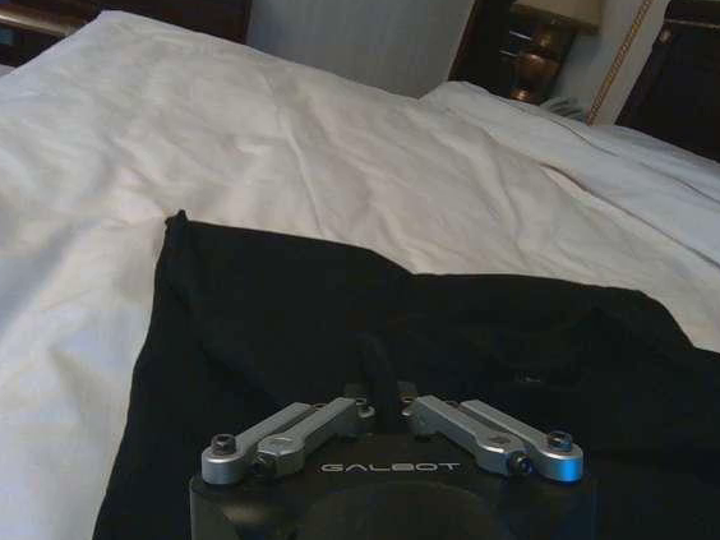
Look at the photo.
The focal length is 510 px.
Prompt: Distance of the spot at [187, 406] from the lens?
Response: Roughly 26 cm

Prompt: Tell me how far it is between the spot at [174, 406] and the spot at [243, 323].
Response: Roughly 8 cm

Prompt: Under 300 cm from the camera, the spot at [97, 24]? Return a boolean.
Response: True

